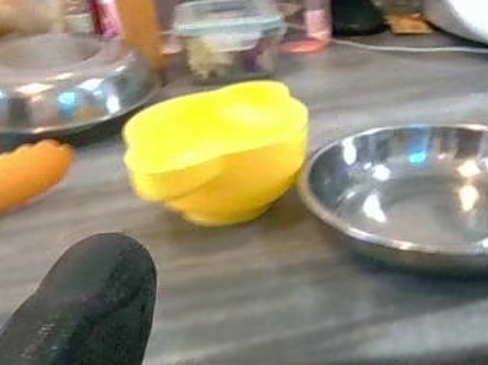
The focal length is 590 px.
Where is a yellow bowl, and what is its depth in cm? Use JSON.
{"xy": [220, 151], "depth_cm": 30.1}
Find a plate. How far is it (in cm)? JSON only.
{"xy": [455, 197], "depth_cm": 35.3}
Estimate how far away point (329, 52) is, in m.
0.67
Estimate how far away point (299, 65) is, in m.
0.63
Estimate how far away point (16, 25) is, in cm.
57.0
